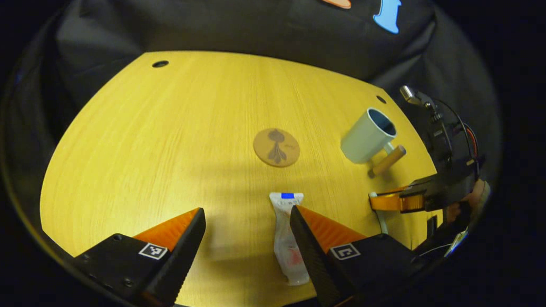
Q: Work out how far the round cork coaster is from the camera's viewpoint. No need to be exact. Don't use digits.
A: twenty-eight centimetres
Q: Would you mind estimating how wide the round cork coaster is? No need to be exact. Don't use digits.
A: eight centimetres
